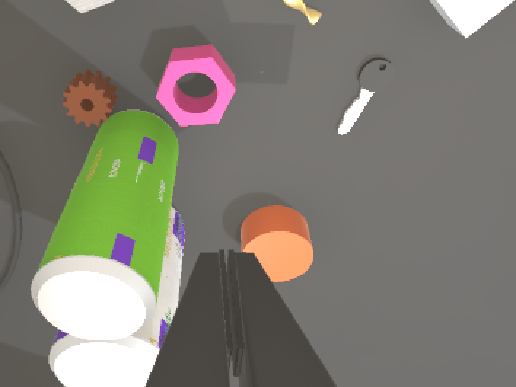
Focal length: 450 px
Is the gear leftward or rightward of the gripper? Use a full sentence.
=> The lateral correction needed for the gear is to the left.
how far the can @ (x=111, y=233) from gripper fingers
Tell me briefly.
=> Straight-line range from the fingertips to the can @ (x=111, y=233): 0.085 metres.
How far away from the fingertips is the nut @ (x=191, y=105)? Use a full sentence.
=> The gap between the jaw tips and the nut @ (x=191, y=105) is about 0.167 metres.
